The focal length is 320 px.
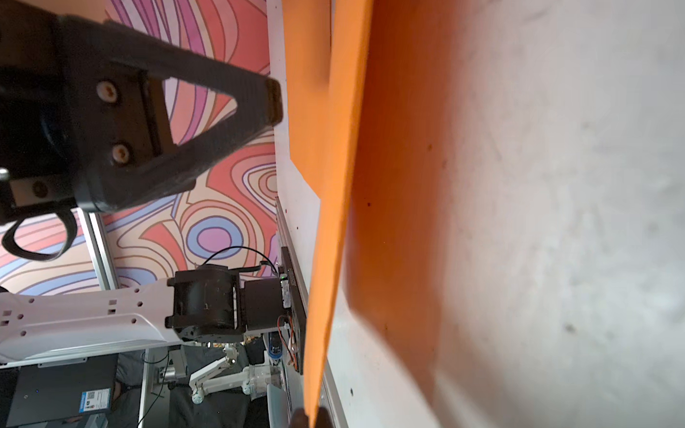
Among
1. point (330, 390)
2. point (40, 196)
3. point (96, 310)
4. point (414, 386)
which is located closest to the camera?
point (414, 386)

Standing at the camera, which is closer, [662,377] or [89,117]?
[662,377]

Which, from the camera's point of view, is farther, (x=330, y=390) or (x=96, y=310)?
(x=96, y=310)

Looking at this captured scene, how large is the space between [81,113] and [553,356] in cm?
16.7

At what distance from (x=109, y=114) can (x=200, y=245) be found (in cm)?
61.2

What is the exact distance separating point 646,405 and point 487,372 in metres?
0.027

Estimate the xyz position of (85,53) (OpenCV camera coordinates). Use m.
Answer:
(-0.101, -0.058, 0.124)

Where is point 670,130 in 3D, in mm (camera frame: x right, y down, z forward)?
(32, -7, 35)

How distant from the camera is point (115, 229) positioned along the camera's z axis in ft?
2.093

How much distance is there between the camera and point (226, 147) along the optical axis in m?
0.138

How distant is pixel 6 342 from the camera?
1.014 ft

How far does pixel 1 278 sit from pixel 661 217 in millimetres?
933

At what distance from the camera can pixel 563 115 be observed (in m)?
0.044

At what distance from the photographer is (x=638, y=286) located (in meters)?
0.038

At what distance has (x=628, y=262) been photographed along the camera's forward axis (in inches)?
1.53

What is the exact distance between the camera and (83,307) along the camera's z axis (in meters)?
0.346

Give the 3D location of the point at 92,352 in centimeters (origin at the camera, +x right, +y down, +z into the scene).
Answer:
(-32.3, 16.6, 38.1)

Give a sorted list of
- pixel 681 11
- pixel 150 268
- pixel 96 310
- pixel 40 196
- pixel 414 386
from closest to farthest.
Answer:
pixel 681 11
pixel 414 386
pixel 40 196
pixel 96 310
pixel 150 268

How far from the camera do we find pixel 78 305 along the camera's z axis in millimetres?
345

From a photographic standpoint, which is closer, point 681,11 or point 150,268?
point 681,11

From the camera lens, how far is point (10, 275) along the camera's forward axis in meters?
0.604

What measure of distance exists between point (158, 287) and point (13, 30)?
327mm

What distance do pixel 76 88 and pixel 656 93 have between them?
0.547 ft
